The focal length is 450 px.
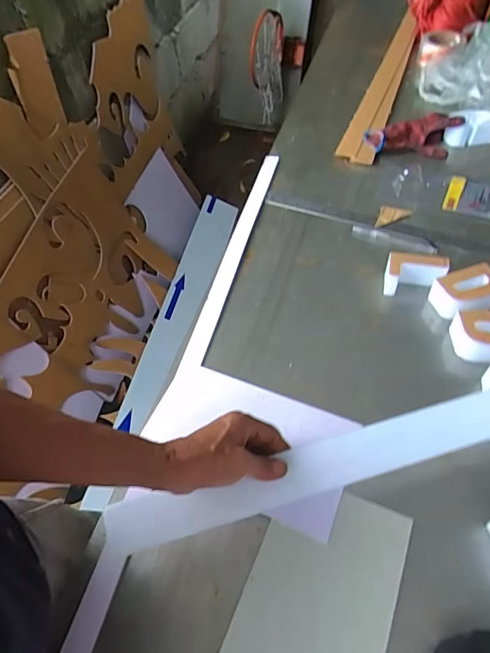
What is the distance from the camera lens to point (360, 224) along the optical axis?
2.501 ft

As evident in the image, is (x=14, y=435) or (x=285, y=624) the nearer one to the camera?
(x=14, y=435)

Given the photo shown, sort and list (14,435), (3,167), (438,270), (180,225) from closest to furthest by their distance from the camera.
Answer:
(14,435), (438,270), (3,167), (180,225)

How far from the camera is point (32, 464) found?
1.217 feet

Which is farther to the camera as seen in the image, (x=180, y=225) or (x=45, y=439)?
(x=180, y=225)

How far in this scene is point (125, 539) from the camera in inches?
17.32

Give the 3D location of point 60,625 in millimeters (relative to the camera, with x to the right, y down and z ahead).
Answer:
(-190, 309, 460)

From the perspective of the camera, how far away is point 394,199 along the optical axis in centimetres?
80.2

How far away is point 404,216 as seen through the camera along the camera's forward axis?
0.778 meters

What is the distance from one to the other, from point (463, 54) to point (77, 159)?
1041 mm

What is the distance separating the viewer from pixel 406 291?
674mm

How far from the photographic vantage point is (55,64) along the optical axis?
4.031 ft

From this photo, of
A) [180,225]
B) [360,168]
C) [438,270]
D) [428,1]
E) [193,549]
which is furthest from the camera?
[180,225]

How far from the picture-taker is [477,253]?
2.343 feet

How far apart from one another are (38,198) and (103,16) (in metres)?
0.663

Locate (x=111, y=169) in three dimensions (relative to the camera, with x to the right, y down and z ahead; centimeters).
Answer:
(-46.2, -54.3, 154.2)

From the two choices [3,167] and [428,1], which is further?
[428,1]

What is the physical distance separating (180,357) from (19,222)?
81.7 centimetres

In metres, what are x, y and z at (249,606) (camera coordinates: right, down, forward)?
(0.004, 0.274, 0.435)

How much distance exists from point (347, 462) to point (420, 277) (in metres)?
0.327

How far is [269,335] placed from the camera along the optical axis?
24.70 inches

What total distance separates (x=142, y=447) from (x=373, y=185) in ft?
2.171

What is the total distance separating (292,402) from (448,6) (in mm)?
1273
